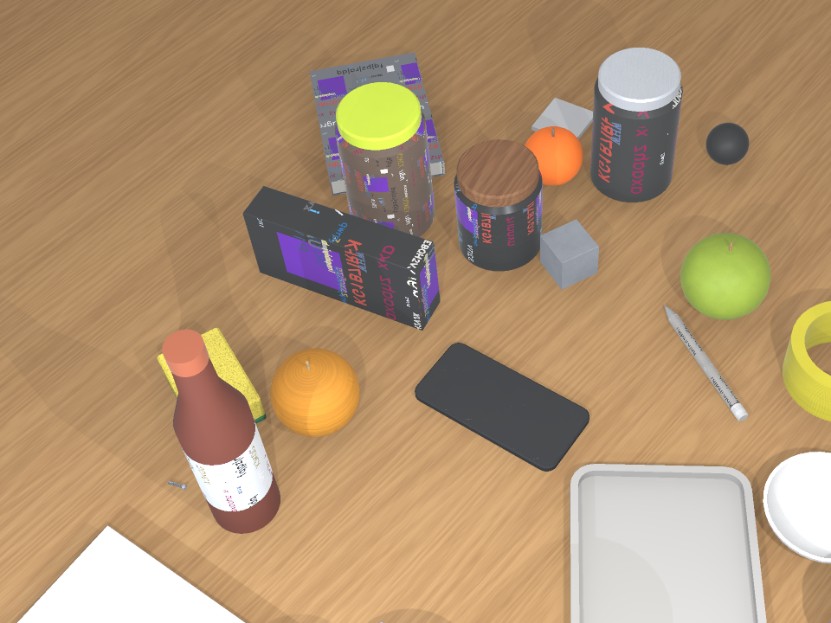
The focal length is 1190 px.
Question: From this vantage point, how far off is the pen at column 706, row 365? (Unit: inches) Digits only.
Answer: 41.9

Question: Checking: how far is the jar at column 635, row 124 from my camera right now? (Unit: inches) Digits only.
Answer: 43.7

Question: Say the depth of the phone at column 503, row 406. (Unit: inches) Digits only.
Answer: 41.6

